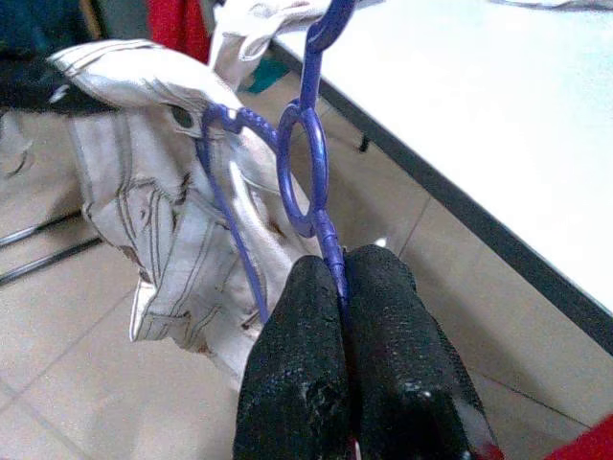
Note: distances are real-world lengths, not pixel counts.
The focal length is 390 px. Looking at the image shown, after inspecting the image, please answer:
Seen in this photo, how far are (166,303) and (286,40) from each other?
258 mm

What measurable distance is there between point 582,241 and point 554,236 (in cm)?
1.2

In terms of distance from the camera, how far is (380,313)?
2.64 inches

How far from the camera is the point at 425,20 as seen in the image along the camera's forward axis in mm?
377

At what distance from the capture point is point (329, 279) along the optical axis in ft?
0.268

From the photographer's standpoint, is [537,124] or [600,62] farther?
[600,62]

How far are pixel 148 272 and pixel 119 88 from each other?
0.171 metres

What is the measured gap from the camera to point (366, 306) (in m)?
0.071

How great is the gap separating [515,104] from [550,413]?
2.808 ft

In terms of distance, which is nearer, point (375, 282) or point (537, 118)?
point (375, 282)

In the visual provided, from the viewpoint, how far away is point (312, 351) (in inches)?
2.40

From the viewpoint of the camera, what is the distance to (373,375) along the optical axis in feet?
0.197

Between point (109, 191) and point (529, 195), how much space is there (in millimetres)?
262

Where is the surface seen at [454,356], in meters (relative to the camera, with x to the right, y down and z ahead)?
(0.024, 0.021, 0.063)

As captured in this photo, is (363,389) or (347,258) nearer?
(363,389)

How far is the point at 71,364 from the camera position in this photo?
0.896 m

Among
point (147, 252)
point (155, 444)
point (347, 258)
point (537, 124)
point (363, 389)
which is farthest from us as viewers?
point (155, 444)

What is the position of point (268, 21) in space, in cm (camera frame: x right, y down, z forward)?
(-3.2, -18.1, 33.5)

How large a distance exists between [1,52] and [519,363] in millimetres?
1066

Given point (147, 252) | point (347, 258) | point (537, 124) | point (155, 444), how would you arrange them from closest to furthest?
1. point (347, 258)
2. point (537, 124)
3. point (147, 252)
4. point (155, 444)

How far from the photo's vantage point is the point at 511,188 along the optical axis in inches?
7.75

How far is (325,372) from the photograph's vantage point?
0.193 feet

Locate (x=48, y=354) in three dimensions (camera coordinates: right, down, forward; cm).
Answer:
(-61.3, 30.0, 91.4)
